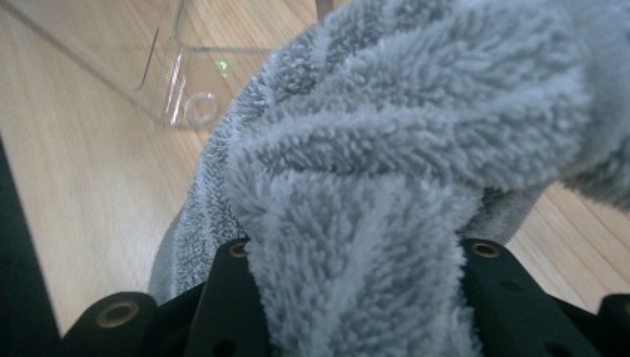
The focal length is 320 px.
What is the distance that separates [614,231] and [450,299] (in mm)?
103

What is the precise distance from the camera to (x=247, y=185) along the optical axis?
7.5 centimetres

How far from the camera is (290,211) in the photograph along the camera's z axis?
0.220 ft

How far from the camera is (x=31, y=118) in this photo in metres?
0.159

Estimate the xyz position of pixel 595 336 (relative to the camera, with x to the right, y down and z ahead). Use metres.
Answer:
(0.055, 0.031, 0.063)

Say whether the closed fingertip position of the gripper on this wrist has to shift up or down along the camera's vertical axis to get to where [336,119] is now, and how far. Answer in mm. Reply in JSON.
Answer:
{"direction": "up", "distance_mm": 18}

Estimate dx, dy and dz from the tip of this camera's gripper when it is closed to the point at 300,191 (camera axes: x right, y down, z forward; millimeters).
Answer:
(-12, -4, -45)

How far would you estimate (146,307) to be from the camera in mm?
62

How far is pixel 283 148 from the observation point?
7.1 cm

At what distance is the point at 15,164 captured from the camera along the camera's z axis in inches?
5.99

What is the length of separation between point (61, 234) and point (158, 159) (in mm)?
52

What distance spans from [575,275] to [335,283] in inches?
4.29

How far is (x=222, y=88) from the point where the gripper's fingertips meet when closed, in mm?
83

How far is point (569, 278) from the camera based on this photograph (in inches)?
4.61

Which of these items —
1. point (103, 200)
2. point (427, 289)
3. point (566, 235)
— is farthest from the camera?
point (103, 200)

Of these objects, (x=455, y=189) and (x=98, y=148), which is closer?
(x=455, y=189)

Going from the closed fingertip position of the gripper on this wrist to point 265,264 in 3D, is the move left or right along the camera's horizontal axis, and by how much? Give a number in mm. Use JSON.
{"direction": "left", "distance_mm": 19}

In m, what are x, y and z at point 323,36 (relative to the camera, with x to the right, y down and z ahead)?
(0.002, -0.032, 0.074)

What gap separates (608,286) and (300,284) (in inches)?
4.80

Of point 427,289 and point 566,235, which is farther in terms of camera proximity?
point 566,235

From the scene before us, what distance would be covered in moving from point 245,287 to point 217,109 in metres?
0.105

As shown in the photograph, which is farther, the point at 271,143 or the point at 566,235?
the point at 566,235

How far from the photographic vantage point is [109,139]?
0.151 metres

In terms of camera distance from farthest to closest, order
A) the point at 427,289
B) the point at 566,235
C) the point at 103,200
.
the point at 103,200
the point at 566,235
the point at 427,289

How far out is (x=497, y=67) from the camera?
0.182 feet

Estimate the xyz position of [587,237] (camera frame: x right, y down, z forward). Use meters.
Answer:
(0.103, 0.022, 0.121)

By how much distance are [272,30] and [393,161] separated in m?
0.126
